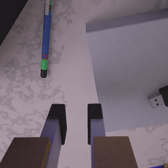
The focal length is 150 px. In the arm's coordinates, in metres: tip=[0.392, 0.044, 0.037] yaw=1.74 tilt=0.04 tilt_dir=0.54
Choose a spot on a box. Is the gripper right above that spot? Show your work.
Box: at (156, 63)
Where the gripper would land: (79, 74)
Gap right in the image ~ 0.067 m
Gap up in the image ~ 0.033 m
Image right, in the arm's axes = (cos(yaw), sin(yaw)) = (cos(1.74), sin(1.74)) = (-0.168, 0.986)
Image up, in the arm's axes = (-sin(yaw), cos(yaw)) = (-0.986, -0.168)
Move = gap right * image right + gap up * image up = 0.067 * (-0.168, 0.986) + 0.033 * (-0.986, -0.168) = (-0.044, 0.061) m
Target = tip + move = (0.392, 0.044) + (-0.044, 0.061) = (0.348, 0.105) m
Length of the move = sqrt((-0.044)**2 + 0.061**2) = 0.075 m
Lined up (within 0.02 m)? 0.075 >= 0.02, so no
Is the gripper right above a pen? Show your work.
Pen: at (46, 25)
Where the gripper would land: (79, 74)
Gap right in the image ~ -0.030 m
Gap up in the image ~ 0.058 m
Image right, in the arm's axes = (cos(yaw), sin(yaw)) = (cos(1.74), sin(1.74)) = (-0.168, 0.986)
Image up, in the arm's axes = (-sin(yaw), cos(yaw)) = (-0.986, -0.168)
Move = gap right * image right + gap up * image up = -0.030 * (-0.168, 0.986) + 0.058 * (-0.986, -0.168) = (-0.052, -0.039) m
Target = tip + move = (0.392, 0.044) + (-0.052, -0.039) = (0.340, 0.005) m
Length of the move = sqrt((-0.052)**2 + (-0.039)**2) = 0.065 m
Lined up (within 0.02 m)? 0.065 >= 0.02, so no
